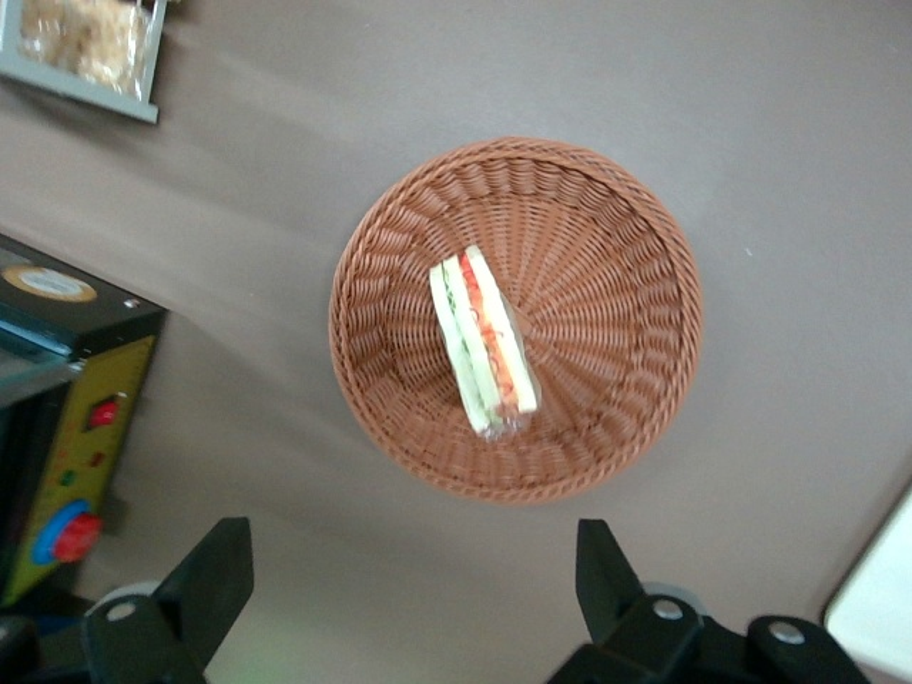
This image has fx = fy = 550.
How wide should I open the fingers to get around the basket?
approx. 291 millimeters

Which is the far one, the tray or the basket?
the tray

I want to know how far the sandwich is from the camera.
approx. 397 millimeters

